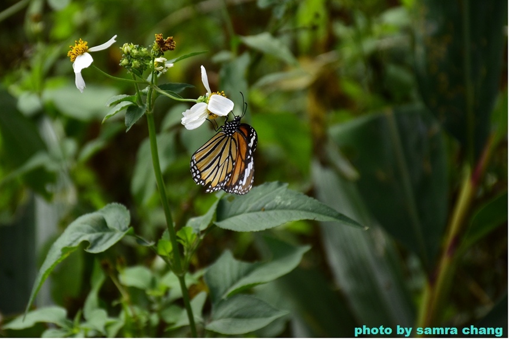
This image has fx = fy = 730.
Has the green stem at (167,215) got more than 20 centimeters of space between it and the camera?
Yes.

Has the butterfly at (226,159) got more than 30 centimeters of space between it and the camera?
Yes.

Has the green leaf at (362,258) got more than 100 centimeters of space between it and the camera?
No.

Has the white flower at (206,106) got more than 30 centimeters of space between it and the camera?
Yes.

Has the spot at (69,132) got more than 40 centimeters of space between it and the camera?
Yes.

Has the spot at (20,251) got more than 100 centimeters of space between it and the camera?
No.

